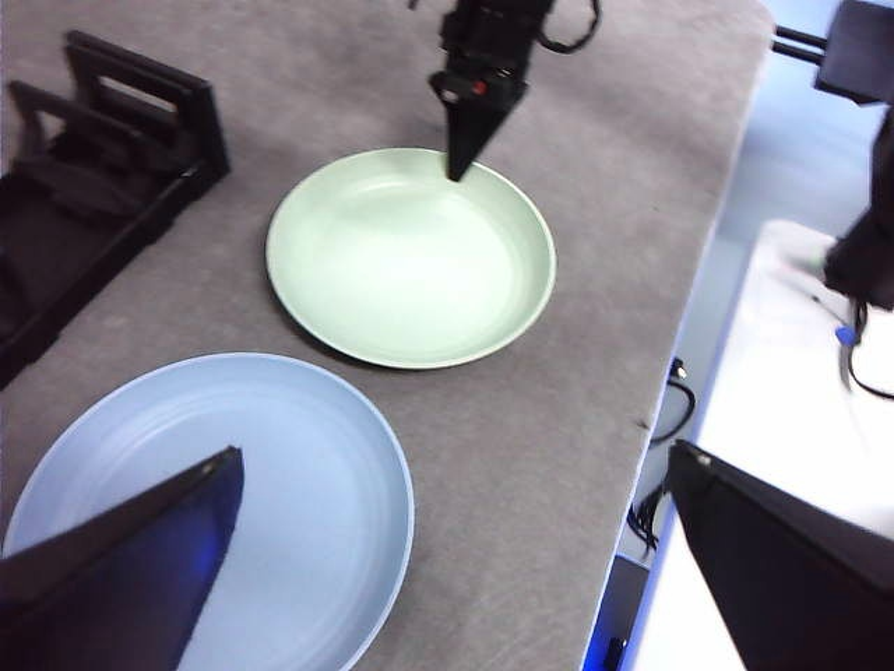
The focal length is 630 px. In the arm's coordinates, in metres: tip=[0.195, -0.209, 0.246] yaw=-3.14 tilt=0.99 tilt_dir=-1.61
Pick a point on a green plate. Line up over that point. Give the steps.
Green plate: pixel (411, 269)
Going straight down, the gripper lands at: (430, 665)
Gap right in the picture ≈ -0.020 m
Gap up in the picture ≈ 0.258 m
Picture right, in the arm's axes = (cos(yaw), sin(yaw)) = (cos(-3.14), sin(-3.14)) = (-1.000, -0.002)
Picture up, in the arm's axes = (-sin(yaw), cos(yaw)) = (0.002, -1.000)
Move = gap right × picture right + gap up × picture up = -0.020 × (-1.000, -0.002) + 0.258 × (0.002, -1.000) = (0.021, -0.258) m
Goal = tip + move = (0.195, -0.209) + (0.021, -0.258) = (0.216, -0.467) m
Length of the move = √(0.021² + (-0.258)²) = 0.259 m
Lined up before the move (within 0.02 m)? 0.259 ≥ 0.02, so no
